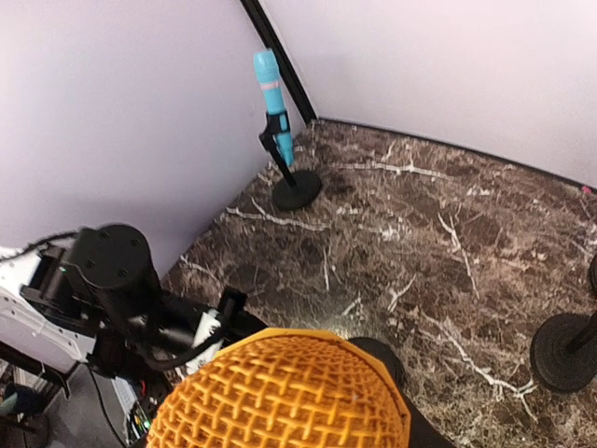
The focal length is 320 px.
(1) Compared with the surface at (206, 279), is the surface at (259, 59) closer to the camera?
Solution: Yes
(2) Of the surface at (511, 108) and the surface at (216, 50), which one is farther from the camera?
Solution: The surface at (216, 50), it's more distant.
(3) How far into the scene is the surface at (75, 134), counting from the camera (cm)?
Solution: The depth is 52.5 cm.
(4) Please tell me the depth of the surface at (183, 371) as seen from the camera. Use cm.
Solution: Close to 52.6 cm.
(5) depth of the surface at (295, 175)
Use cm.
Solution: Depth: 70.8 cm.
